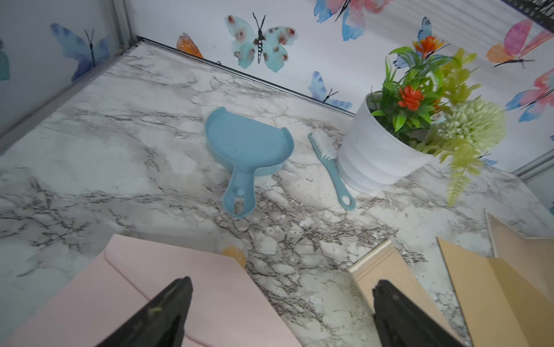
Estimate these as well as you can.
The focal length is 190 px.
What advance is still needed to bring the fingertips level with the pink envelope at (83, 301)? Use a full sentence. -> Along the tool axis, the pink envelope at (83, 301) sits beyond the tool tip by 4 centimetres.
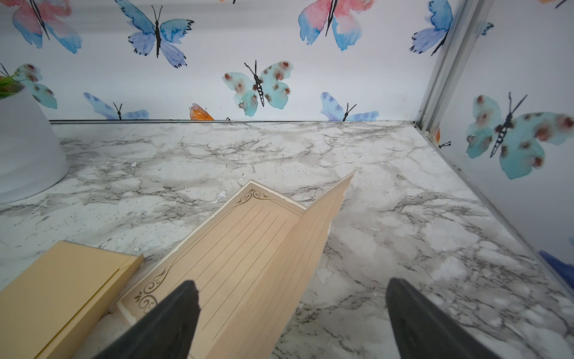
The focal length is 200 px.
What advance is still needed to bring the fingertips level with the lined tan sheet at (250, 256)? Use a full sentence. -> Along the tool axis, the lined tan sheet at (250, 256) sits beyond the tool tip by 9 centimetres.
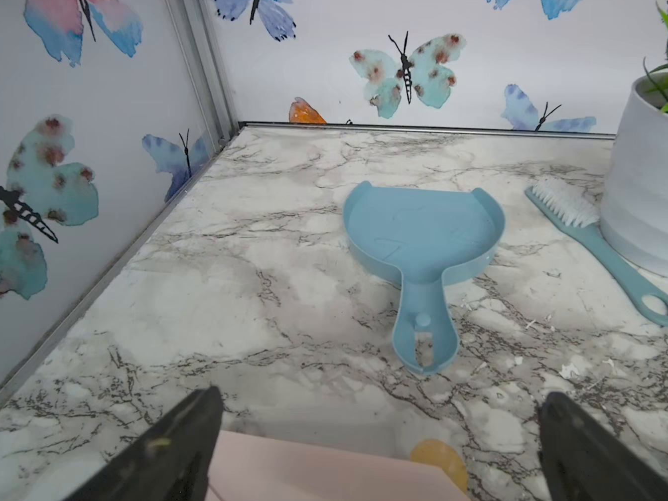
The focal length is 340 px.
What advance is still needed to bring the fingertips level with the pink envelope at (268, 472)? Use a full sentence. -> Along the tool axis, the pink envelope at (268, 472) sits beyond the tool tip by 3 centimetres.
